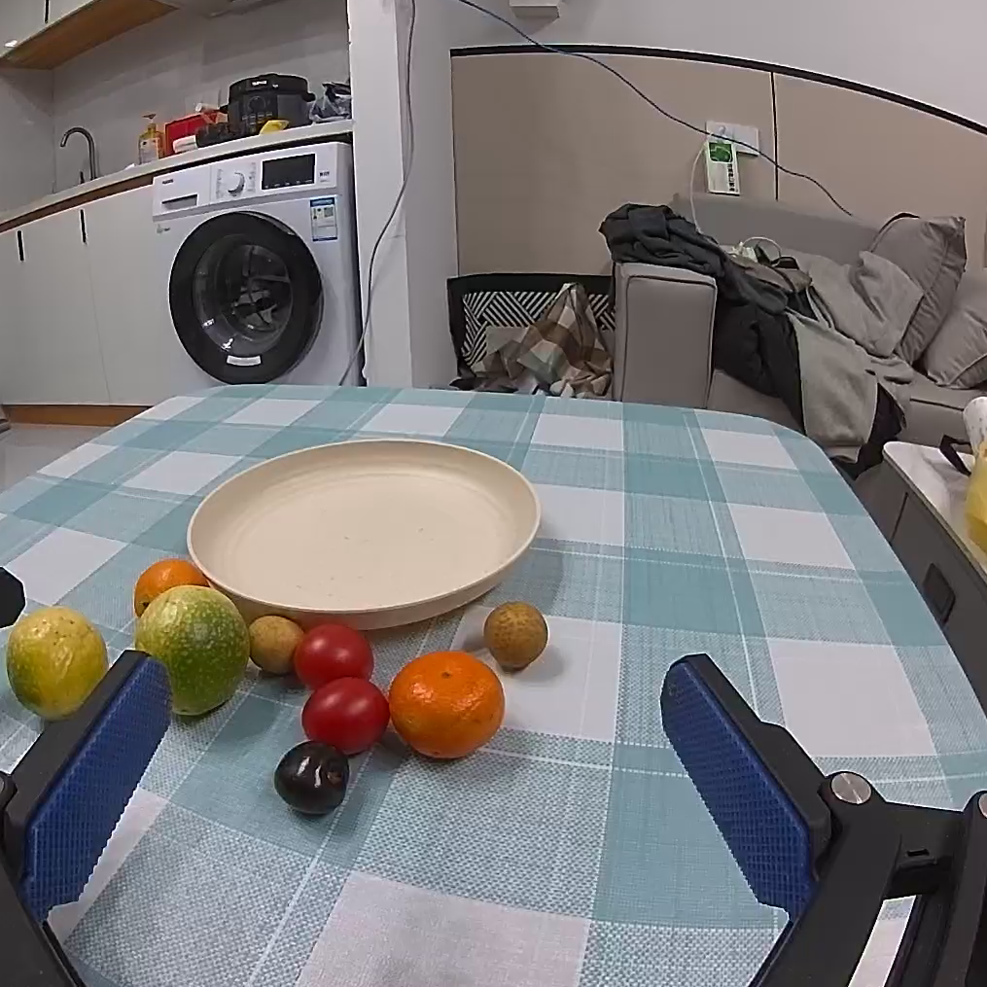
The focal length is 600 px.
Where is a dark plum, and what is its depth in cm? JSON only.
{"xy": [312, 777], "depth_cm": 17.6}
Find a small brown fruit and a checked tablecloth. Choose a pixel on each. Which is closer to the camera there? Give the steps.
Small brown fruit: pixel (275, 643), depth: about 23.7 cm
Checked tablecloth: pixel (730, 544), depth: about 31.8 cm
Compare the depths: 23.7 < 31.8
Closer to the camera: small brown fruit
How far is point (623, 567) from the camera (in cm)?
30.8
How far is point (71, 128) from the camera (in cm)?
202.9
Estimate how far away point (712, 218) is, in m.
1.423
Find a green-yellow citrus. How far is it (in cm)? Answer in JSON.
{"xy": [197, 648], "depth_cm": 20.8}
